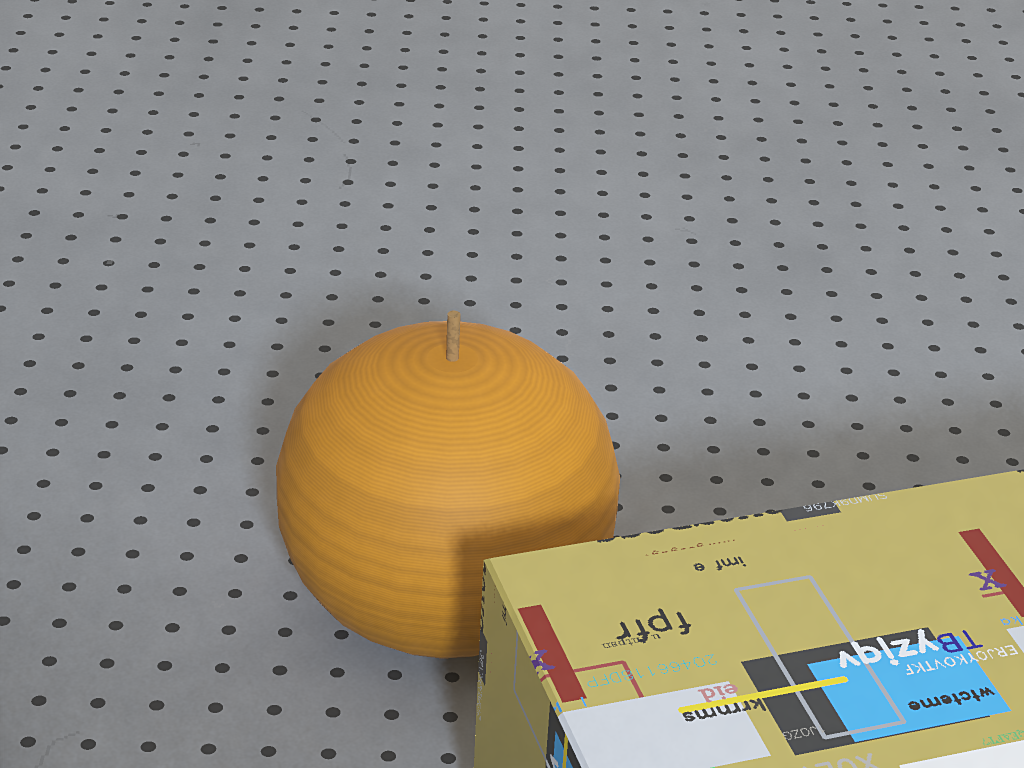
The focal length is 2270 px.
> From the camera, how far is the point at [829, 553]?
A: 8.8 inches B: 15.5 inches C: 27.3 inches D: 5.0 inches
B
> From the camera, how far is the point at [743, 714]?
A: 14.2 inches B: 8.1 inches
A
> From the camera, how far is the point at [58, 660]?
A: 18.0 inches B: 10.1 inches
A
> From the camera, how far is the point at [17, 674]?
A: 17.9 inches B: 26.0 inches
A
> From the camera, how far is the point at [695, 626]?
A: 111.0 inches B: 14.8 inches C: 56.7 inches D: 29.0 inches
B
